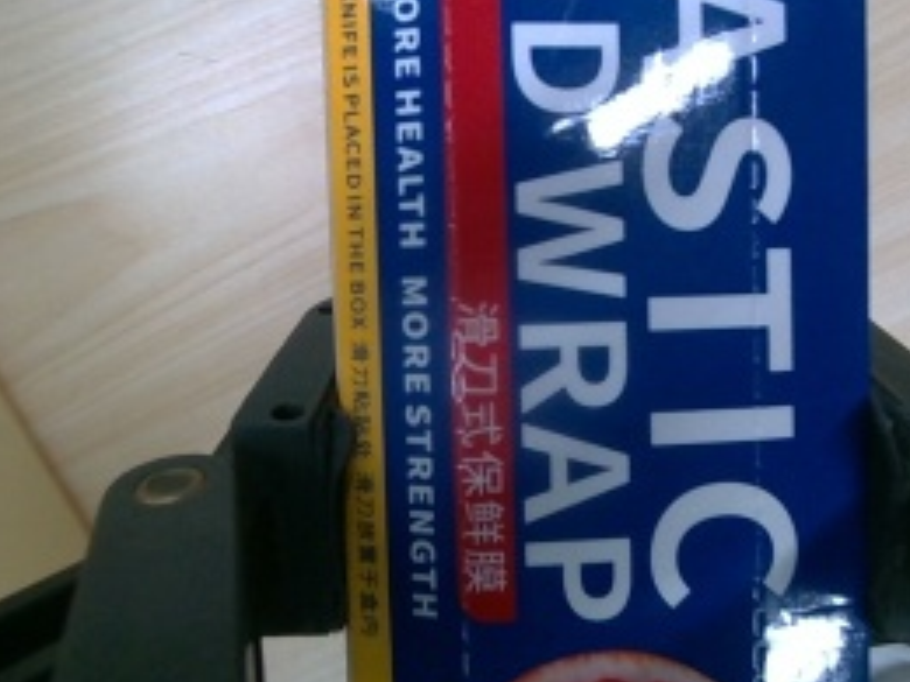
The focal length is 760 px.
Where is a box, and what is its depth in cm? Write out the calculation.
Pixel: (596, 33)
Edge pixels: (337, 297), (866, 297)
Size in the image = 866 - 337 = 529 px
Actual size ≈ 5.5 cm
Distance from the camera = focal length * actual size / size in the image = 760 * 5.5 / 529 = 7.9 cm
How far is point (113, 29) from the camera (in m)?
0.210
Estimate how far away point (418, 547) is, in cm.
7.7
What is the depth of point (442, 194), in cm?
7.7
